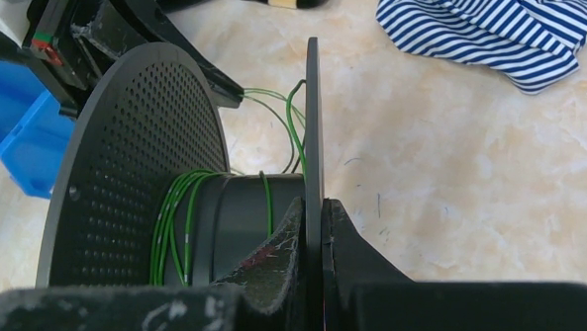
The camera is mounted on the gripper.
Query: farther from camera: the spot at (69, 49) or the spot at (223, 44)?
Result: the spot at (223, 44)
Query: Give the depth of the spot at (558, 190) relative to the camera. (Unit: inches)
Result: 14.9 inches
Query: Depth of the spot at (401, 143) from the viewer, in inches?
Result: 17.2 inches
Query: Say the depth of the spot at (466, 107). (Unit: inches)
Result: 16.7 inches
